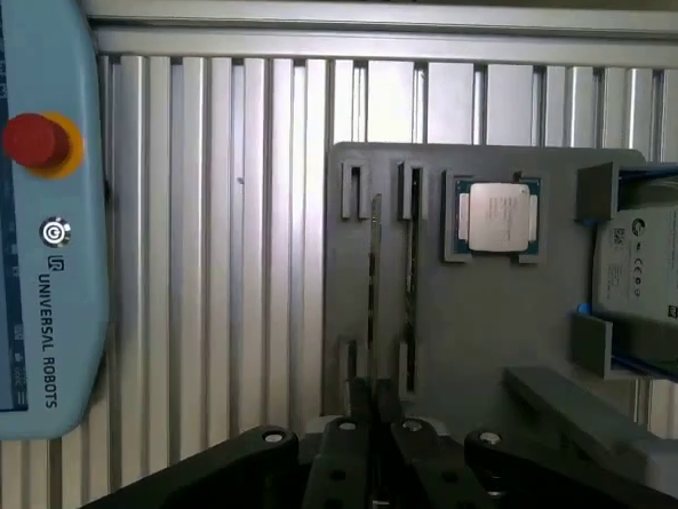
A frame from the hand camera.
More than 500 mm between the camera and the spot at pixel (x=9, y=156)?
No
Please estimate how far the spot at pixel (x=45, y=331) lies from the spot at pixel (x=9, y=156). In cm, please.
~10.0 cm
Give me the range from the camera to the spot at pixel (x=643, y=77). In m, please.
Its depth is about 0.300 m.
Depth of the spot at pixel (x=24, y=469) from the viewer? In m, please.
Approximately 0.297 m.
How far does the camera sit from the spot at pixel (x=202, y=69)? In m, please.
Depth: 0.292 m.
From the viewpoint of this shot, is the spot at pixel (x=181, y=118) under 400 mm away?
Yes
